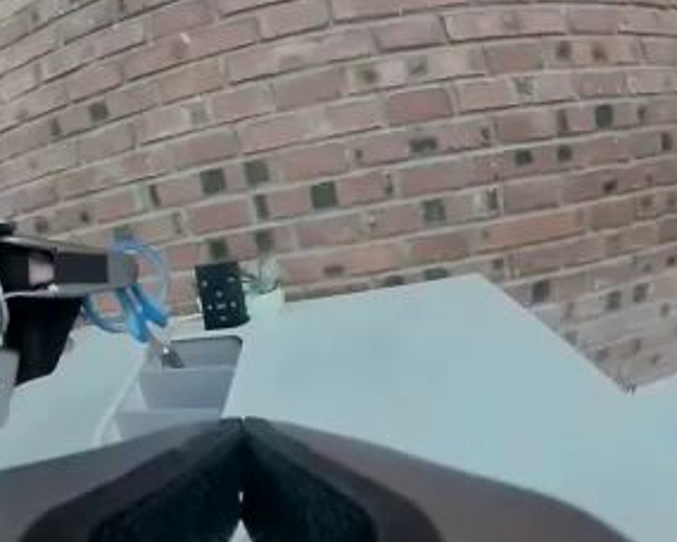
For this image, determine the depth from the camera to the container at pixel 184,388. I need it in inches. ~10.0 inches
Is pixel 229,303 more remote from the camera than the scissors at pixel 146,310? Yes
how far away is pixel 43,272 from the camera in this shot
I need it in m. ~0.160 metres
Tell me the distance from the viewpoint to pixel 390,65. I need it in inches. ~21.4 inches
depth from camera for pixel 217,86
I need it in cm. ~52.5 centimetres
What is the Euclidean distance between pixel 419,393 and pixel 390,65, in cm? ~48.6 centimetres
